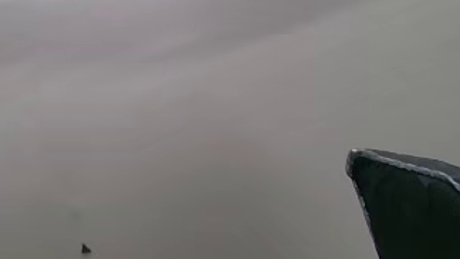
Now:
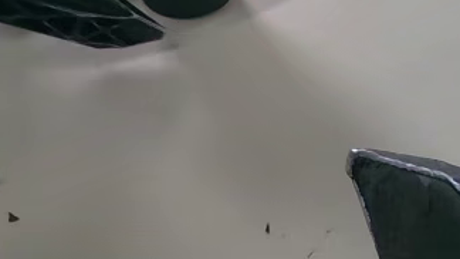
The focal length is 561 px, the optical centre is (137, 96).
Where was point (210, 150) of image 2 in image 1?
[279, 198]
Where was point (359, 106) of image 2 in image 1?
hidden
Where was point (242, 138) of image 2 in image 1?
[312, 188]
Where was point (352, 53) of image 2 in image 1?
[436, 105]
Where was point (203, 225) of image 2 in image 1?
out of view
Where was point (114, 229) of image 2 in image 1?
out of view
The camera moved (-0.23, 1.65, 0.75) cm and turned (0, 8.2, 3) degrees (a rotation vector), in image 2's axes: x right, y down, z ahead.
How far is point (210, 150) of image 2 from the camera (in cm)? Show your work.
Match in image 1: (279, 198)
Lens distortion: small
Without the rotation = (279, 198) rotated by (0, -8.2, -3) degrees = (201, 190)
Parallax in y = 190 - 150 = 40 px
Pixels from centre = 190 - 96 = 94 px
Depth = (focal length * move down - pixels from centre * move ahead) / parallax = (561 * 1.65 - 94 * 0.75) / 40 = (925.65 - 70.5) / 40 = 855.15 / 40 = 21.4 cm
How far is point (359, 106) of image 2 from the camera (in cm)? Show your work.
Match in image 1: hidden, so can't triangulate
Estimated depth ~ 22.2 cm
